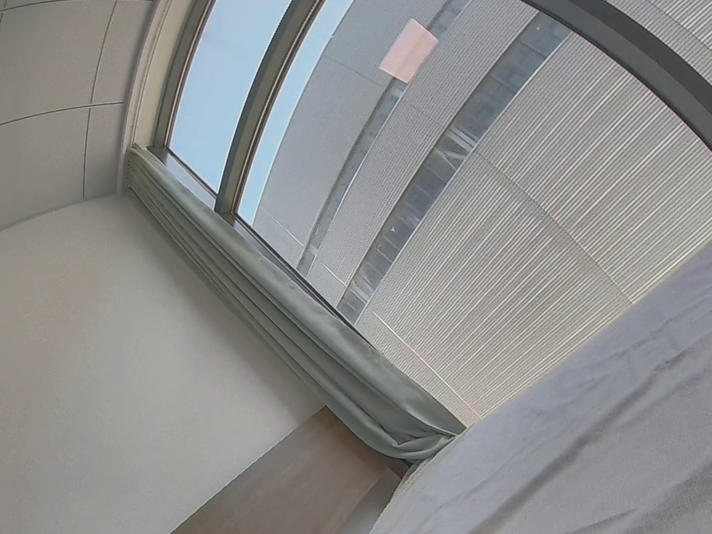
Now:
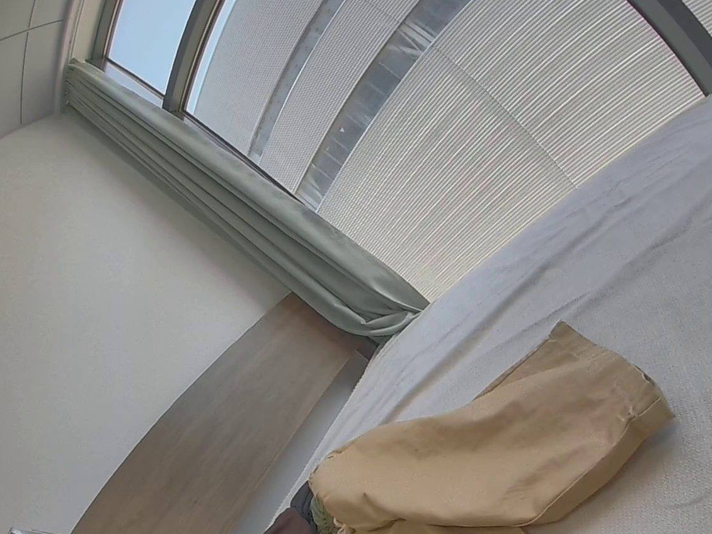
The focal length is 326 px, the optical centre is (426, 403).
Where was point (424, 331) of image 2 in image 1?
[455, 468]
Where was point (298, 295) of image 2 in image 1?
[332, 410]
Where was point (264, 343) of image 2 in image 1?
[293, 458]
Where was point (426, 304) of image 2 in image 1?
[461, 429]
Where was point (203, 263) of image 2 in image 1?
[242, 369]
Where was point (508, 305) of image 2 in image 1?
[541, 480]
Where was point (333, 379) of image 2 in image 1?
[360, 500]
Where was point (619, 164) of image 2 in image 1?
[665, 292]
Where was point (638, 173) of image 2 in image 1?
[690, 311]
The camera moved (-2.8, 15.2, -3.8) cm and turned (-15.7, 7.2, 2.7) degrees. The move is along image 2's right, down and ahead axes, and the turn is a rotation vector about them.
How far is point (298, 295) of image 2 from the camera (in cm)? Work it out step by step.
Match in image 1: (332, 410)
Lens distortion: too large to triangulate
Depth by eye ≈ 130.8 cm
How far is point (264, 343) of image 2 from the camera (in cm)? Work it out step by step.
Match in image 1: (293, 458)
Lens distortion: too large to triangulate
Depth by eye ≈ 118.9 cm
